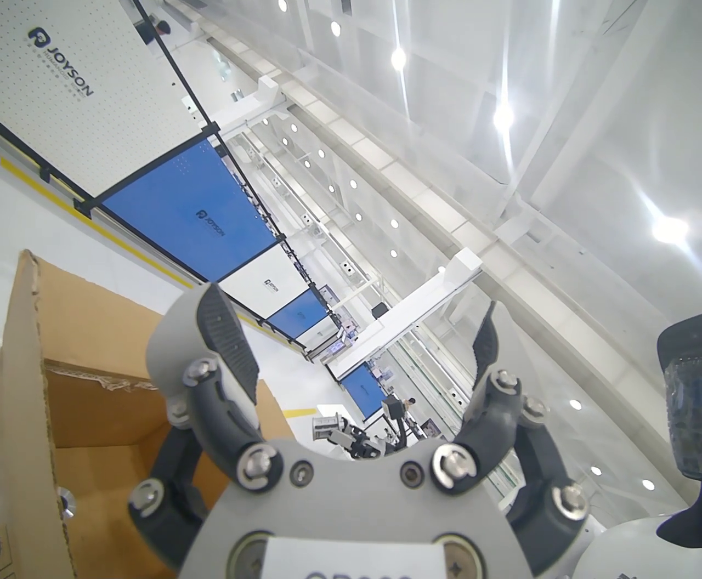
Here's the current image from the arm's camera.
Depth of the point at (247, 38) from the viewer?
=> 7.63 m
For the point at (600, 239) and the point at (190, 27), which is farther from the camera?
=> the point at (190, 27)
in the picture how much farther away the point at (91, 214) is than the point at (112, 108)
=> 0.33 m
